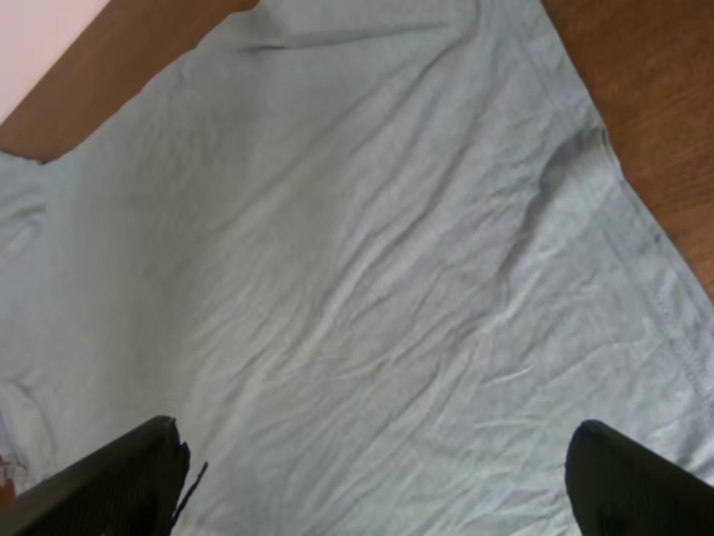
How far away does the spot at x=707, y=435 sit from the point where this was shot?
Somewhere near 264 mm.
Can you tell how far the spot at x=622, y=292 is from the camera?
282 mm, roughly.
Let me know the depth of the spot at x=554, y=107.
Depth: 295 mm.
What's the 3D distance the spot at x=554, y=107 to the spot at x=424, y=258?
Around 127 mm, point to point.
Which is further into the scene, the spot at x=444, y=249 or the spot at x=214, y=100?
The spot at x=214, y=100 is deeper.
